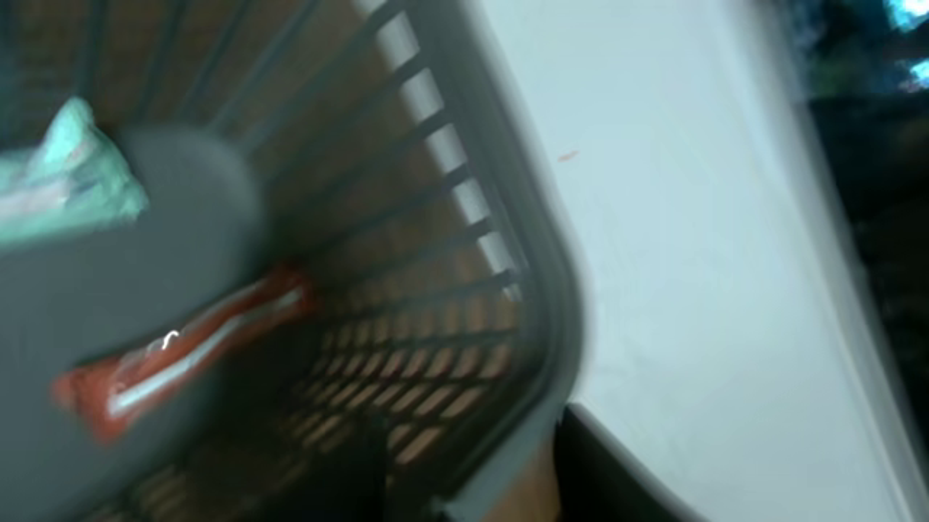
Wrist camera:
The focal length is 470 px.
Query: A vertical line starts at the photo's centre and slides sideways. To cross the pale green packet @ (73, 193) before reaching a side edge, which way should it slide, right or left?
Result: left
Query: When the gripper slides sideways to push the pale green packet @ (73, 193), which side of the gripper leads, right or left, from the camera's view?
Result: left
